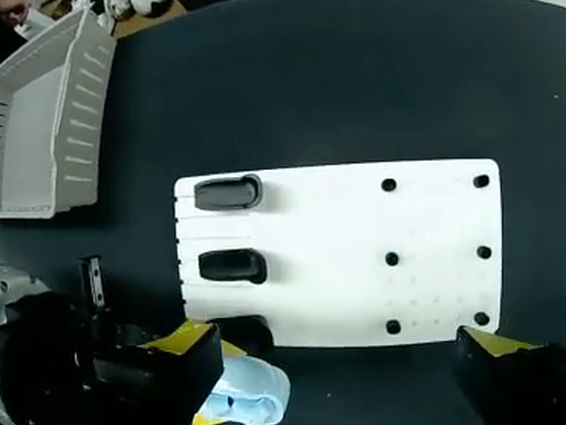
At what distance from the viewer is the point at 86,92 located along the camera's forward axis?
312mm

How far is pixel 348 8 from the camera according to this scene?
0.880 ft

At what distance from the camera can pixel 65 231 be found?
36.9cm

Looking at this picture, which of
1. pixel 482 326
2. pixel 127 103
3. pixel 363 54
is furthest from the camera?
pixel 127 103

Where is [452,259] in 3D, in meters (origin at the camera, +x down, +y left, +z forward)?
(0.040, -0.139, 0.240)

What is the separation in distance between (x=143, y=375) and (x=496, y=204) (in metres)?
0.274

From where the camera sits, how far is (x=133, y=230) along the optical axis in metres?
0.331

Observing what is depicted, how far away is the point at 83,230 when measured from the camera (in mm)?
357

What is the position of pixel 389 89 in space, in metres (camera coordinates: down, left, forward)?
(-0.110, -0.091, 0.260)

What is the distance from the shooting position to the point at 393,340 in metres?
0.254

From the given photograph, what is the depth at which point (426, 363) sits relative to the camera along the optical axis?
0.252 metres

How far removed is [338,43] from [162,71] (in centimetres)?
19.6

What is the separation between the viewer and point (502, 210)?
23.3cm

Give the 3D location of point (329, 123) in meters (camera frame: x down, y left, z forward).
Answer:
(-0.079, -0.040, 0.274)

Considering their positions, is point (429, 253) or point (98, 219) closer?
point (429, 253)

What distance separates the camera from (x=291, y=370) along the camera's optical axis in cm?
28.6

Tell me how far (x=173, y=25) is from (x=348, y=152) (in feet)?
0.855

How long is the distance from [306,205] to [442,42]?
0.663 ft

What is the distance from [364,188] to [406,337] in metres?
0.135

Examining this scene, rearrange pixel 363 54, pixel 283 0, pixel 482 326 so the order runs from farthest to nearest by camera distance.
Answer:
pixel 283 0 → pixel 363 54 → pixel 482 326

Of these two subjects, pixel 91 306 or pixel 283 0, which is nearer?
pixel 91 306

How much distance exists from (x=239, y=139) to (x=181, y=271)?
0.139 meters
